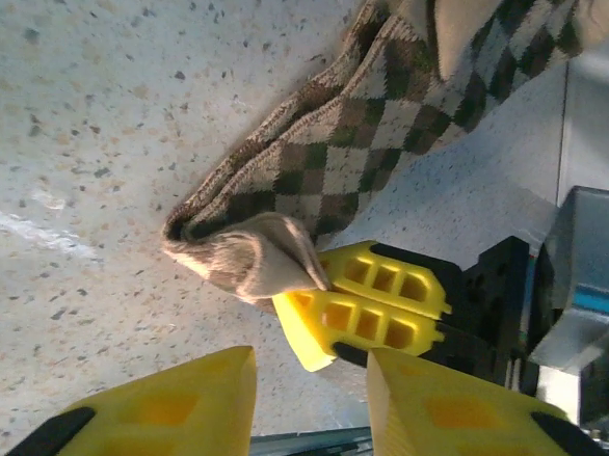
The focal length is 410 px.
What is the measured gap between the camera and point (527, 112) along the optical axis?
28.0cm

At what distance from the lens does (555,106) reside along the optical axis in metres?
0.305

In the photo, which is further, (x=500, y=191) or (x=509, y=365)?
(x=500, y=191)

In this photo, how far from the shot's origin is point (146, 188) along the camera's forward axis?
0.414ft

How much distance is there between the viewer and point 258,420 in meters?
0.303

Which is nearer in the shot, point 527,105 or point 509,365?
point 509,365

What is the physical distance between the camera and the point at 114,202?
122mm

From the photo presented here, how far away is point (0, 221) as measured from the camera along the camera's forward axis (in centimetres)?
10.5

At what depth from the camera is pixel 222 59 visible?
117mm

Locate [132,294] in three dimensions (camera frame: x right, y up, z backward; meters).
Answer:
(-0.063, -0.024, -0.149)

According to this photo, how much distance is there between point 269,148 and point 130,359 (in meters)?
0.108

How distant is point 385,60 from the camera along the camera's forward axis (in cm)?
14.4

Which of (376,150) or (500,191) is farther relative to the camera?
(500,191)

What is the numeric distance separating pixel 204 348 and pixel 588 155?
35.9 centimetres

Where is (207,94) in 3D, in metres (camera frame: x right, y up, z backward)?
(-0.029, 0.040, -0.120)

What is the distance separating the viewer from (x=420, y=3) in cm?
13.5

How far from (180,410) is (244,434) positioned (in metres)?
0.017

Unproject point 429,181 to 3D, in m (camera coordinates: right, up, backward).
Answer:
(0.077, 0.029, -0.247)

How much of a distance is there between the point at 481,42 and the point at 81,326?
0.194 m

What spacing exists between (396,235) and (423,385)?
0.196 metres

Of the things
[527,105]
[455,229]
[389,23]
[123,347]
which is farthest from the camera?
[455,229]

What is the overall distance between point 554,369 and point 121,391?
0.111 metres

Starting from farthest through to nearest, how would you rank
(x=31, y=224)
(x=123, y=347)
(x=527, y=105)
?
(x=527, y=105) → (x=123, y=347) → (x=31, y=224)
